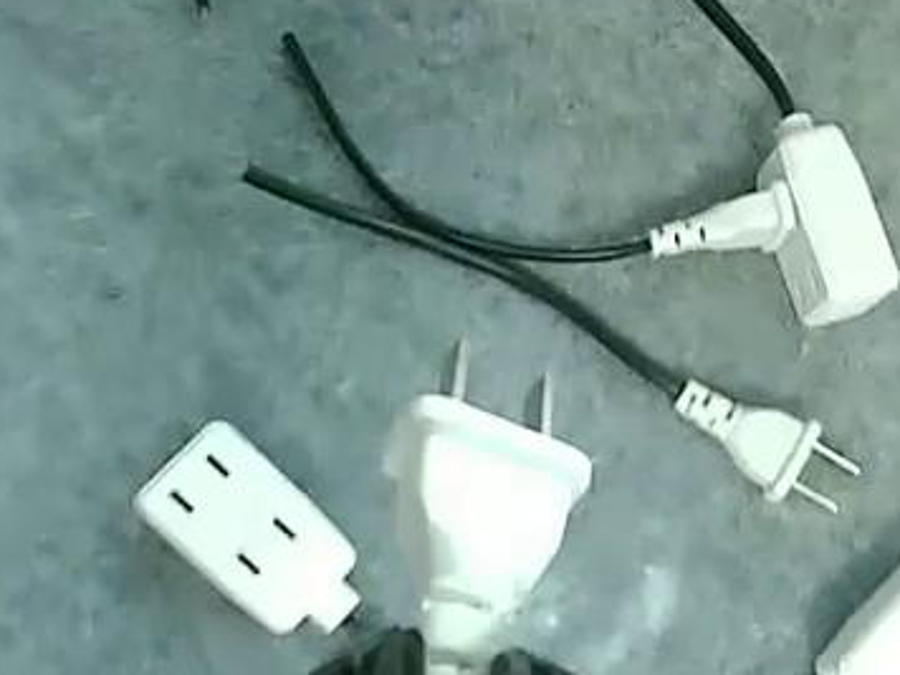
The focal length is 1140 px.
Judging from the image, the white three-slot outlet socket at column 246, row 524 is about 5.8cm long.
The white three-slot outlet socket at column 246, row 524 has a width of 3.0cm.
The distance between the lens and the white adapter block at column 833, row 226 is 30.4cm.
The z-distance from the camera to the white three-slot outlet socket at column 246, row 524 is 27.5cm.
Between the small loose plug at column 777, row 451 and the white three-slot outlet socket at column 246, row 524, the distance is 14.2cm.
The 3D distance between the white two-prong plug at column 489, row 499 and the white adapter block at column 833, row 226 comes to 19.7cm.
